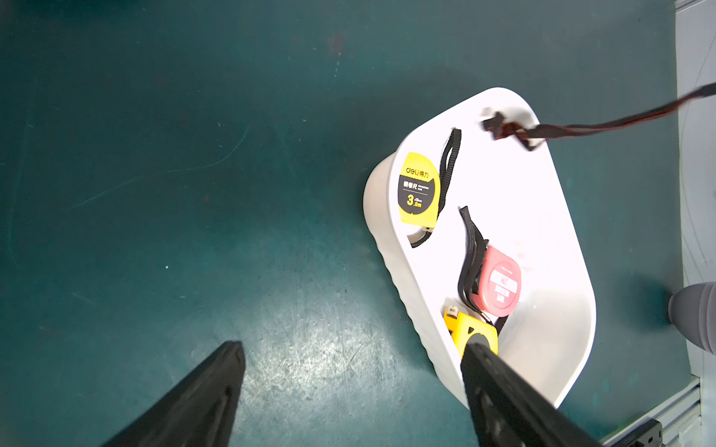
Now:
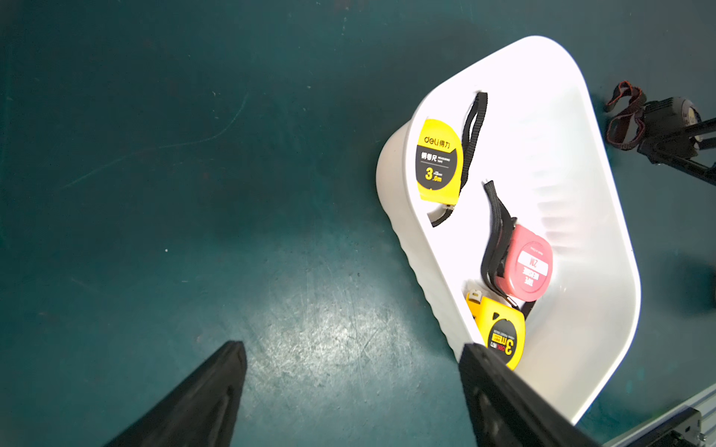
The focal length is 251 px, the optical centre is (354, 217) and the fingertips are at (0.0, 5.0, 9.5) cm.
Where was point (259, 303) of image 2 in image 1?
[252, 318]
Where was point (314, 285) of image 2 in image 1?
[304, 301]
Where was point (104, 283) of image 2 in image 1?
[105, 298]
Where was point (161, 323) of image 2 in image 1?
[157, 337]
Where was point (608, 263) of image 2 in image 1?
[568, 282]
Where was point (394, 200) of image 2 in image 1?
[379, 223]
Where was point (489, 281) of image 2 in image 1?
[465, 298]
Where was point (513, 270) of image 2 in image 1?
[486, 287]
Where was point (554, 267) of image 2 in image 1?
[522, 285]
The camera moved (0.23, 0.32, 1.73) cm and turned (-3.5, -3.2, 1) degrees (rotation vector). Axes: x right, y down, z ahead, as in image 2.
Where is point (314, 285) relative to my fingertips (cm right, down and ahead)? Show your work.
Same point in image 1: (304, 301)
Lens distortion: small
With the camera's turn undone = (304, 301) rotated by (3.5, 3.2, -1) degrees = (321, 284)
Shift in x = 321 − 314 = 7 px, too small to triangulate
Estimated depth ≈ 17.7 cm
Right of the camera ≈ -2.8 cm
Down from the camera ≈ 4.5 cm
Offset = (right, down, depth) − fingertips = (-2.8, 4.5, 17.7) − (0.0, 5.0, 9.5) = (-2.8, -0.5, 8.2) cm
If I closed now, would that point be between the fingertips? no
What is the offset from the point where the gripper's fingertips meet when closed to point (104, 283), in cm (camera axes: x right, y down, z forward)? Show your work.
Same point in image 1: (105, 298)
Lens distortion: small
With the camera's turn undone = (105, 298) rotated by (3.5, 3.2, -1) degrees = (136, 282)
Shift in x = 136 − 104 = 32 px
Pixels from centre = 136 − 354 = -218 px
Depth = (focal length × move right − pixels from centre × move ahead) ÷ shift = (251 × 0.23 − (-218) × 1.73) ÷ 32 = (57.73 − (-377.14)) ÷ 32 = 434.87 ÷ 32 = 13.6 cm
Right of the camera ≈ -13.6 cm
Down from the camera ≈ 3.4 cm
Offset = (right, down, depth) − fingertips = (-13.6, 3.4, 13.6) − (0.0, 5.0, 9.5) = (-13.6, -1.6, 4.1) cm
If I closed now, would that point be between the fingertips? no
